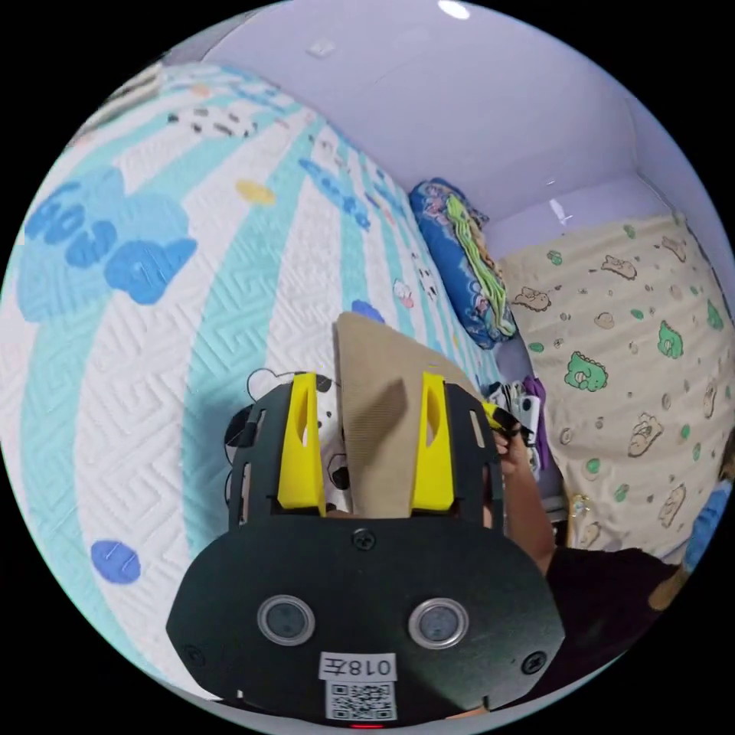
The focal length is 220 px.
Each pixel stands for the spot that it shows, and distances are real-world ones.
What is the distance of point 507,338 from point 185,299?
1.469 metres

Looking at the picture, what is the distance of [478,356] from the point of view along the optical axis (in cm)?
105.0

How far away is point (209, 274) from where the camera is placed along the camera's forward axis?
0.150 metres

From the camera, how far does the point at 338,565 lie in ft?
0.133

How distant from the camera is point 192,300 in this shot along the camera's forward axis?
13.4 cm

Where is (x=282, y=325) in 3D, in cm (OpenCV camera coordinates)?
(-8.8, -4.9, 20.4)

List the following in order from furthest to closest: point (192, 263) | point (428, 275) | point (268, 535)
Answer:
point (428, 275)
point (192, 263)
point (268, 535)

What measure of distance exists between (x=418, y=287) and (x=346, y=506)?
56.0cm

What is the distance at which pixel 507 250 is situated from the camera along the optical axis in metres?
1.201

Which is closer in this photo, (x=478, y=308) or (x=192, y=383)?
(x=192, y=383)

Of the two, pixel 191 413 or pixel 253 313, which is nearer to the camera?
pixel 191 413

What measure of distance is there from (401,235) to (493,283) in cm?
49.3

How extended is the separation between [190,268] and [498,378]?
1447 millimetres

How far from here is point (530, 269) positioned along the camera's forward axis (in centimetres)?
108.3

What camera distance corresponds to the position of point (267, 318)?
19.1cm

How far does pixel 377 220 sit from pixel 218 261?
0.516 meters

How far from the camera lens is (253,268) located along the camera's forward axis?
18.9cm

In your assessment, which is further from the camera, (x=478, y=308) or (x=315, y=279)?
(x=478, y=308)

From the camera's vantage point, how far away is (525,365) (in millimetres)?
1081

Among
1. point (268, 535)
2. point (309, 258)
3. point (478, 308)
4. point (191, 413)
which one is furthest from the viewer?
point (478, 308)

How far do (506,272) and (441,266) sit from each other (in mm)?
655

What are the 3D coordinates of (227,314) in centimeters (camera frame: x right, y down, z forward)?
(-12.3, -5.2, 15.8)

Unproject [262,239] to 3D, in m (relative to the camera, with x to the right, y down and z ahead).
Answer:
(-0.126, -0.159, 0.207)
